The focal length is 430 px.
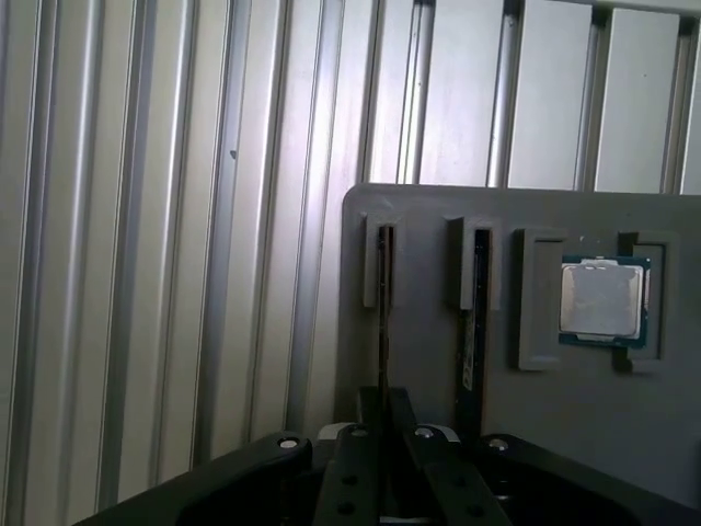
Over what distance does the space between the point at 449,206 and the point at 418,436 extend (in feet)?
0.33

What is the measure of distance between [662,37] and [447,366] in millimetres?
170

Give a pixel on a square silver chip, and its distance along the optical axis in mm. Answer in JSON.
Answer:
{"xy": [599, 301], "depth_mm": 174}

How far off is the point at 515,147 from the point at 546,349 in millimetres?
86

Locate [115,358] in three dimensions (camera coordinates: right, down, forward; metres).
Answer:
(-0.102, 0.039, 0.185)

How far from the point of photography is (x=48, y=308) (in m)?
0.18

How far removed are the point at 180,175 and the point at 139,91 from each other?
0.04m

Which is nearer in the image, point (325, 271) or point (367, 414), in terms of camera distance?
point (367, 414)

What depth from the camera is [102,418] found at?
0.19 metres

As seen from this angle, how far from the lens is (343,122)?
0.18m

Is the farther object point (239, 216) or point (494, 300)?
point (239, 216)

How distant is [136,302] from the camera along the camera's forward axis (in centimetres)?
18.5

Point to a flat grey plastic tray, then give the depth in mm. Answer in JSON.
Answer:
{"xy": [439, 214], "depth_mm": 180}

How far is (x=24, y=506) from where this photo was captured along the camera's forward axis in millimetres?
187

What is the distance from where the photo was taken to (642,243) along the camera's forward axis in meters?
0.17

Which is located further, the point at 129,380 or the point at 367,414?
the point at 129,380

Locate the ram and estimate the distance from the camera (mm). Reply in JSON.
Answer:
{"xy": [385, 296], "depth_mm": 175}

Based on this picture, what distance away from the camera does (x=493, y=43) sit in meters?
0.18

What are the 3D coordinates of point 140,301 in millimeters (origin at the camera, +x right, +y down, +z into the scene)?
(-90, 15, 185)

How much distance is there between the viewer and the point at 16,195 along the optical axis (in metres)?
0.18

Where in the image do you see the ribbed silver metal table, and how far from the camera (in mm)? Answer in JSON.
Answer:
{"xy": [164, 220], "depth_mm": 184}
